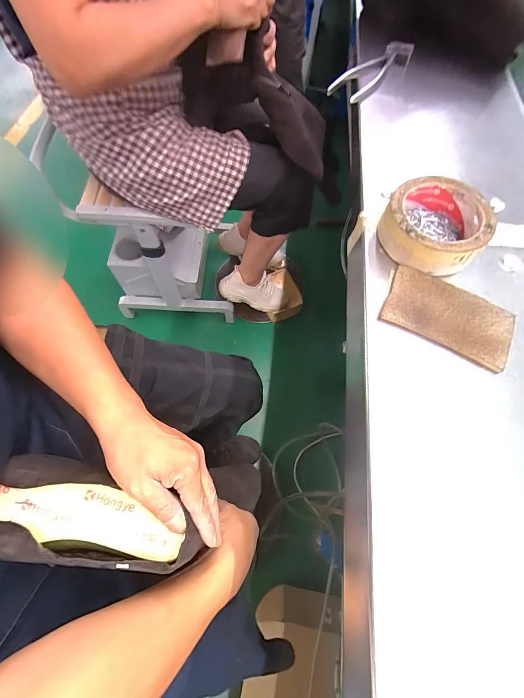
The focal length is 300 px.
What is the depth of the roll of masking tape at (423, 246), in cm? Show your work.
Edges: (376, 226), (495, 226)
Actual size across the line of sight ≈ 12.1 cm
Size in pixels = 495 − 376 = 119 px
Distance from the camera = focal length × actual size ÷ size in pixels = 300 × 12.1 ÷ 119 = 30.5 cm
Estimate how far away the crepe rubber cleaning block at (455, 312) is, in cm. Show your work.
Edges: (389, 290), (510, 347)
Actual size across the line of sight ≈ 12.6 cm
Size in pixels = √((510 − 389)² + (347 − 290)²) = 134 px
Distance from the camera = focal length × actual size ÷ size in pixels = 300 × 12.6 ÷ 134 = 28.2 cm
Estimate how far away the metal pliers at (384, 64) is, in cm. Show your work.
Edges: (328, 96), (401, 42)
Actual size across the line of sight ≈ 13.7 cm
Size in pixels = √((401 − 328)² + (96 − 42)²) = 91 px
Distance from the camera = focal length × actual size ÷ size in pixels = 300 × 13.7 ÷ 91 = 45.2 cm
